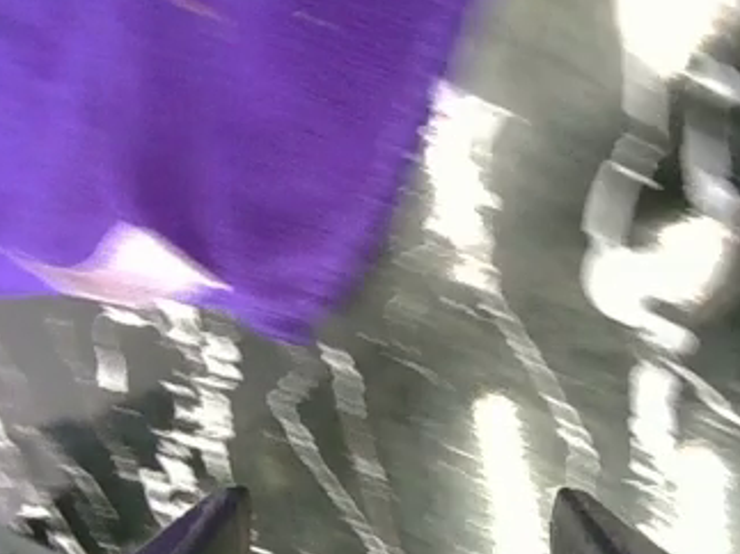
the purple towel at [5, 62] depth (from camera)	0.212 metres.
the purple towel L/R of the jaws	Left.
